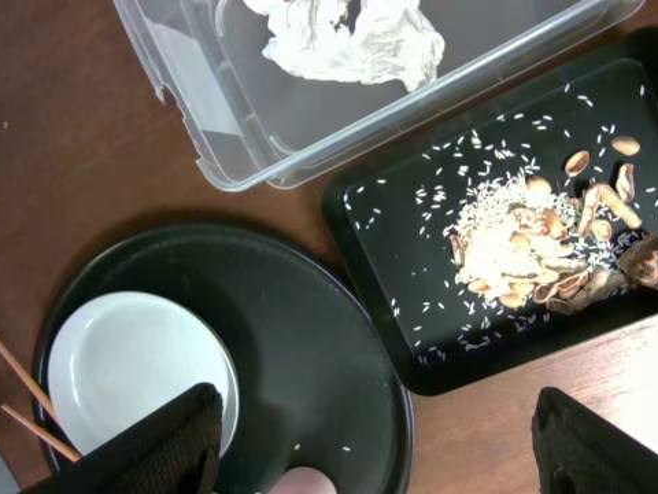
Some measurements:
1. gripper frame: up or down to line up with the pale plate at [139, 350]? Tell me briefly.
Move down.
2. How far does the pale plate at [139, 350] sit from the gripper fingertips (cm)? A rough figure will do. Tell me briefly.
Distance is 39 cm.
